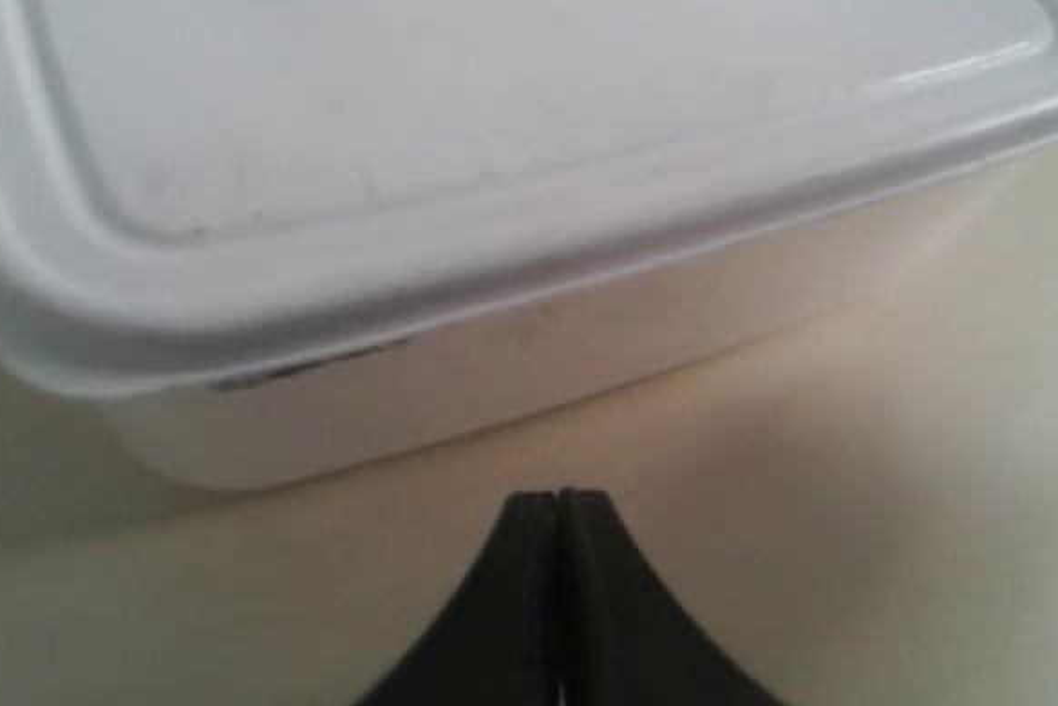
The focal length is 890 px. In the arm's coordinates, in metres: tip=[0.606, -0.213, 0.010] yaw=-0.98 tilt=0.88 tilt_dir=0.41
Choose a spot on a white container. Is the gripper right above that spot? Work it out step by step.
White container: pixel (340, 196)
Where the gripper would land: (510, 612)
Error right in the image: about -0.034 m
Error up in the image: about 0.037 m
Image right, in the arm's axes = (cos(yaw), sin(yaw)) = (cos(-0.98), sin(-0.98)) = (0.557, -0.830)
Image up, in the arm's axes = (-sin(yaw), cos(yaw)) = (0.830, 0.557)
Move = error right * image right + error up * image up = -0.034 * (0.557, -0.830) + 0.037 * (0.830, 0.557) = (0.012, 0.049) m
Goal = tip + move = (0.606, -0.213) + (0.012, 0.049) = (0.618, -0.164) m
Length of the move = sqrt(0.012^2 + 0.049^2) = 0.050 m
Lined up (within 0.02 m)? 0.050 >= 0.02, so no
